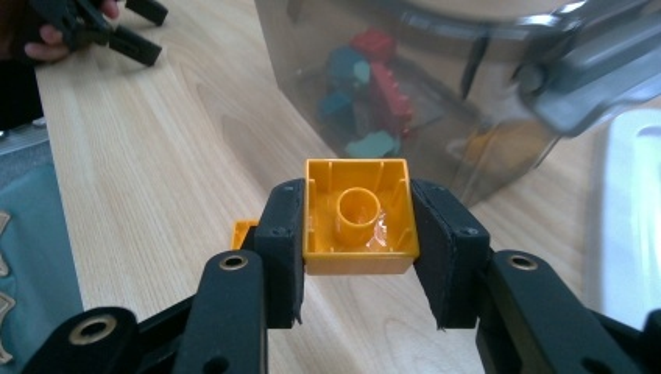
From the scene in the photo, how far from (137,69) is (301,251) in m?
0.34

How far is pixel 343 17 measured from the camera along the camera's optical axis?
143mm

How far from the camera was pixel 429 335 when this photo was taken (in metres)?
0.16

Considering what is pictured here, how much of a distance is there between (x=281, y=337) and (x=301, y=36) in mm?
163

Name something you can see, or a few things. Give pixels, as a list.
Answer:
- orange block [357,215]

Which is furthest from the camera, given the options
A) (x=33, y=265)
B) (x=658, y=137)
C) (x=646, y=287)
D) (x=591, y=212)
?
(x=33, y=265)

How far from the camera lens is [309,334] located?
0.545 feet

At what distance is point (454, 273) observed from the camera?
7.3 centimetres

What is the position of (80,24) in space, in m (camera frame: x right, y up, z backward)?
(-0.206, 0.135, -0.278)

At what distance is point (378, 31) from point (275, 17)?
0.402 feet

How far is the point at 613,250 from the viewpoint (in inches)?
6.95

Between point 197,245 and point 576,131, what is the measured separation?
0.626ft

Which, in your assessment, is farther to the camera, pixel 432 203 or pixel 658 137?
pixel 658 137

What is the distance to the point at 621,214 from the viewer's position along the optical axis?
191 millimetres

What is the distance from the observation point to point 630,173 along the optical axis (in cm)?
21.0

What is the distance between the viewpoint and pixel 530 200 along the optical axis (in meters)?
0.21

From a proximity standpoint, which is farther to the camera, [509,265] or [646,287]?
[646,287]

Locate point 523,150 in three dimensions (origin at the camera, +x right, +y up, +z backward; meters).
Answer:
(0.104, 0.020, -0.181)
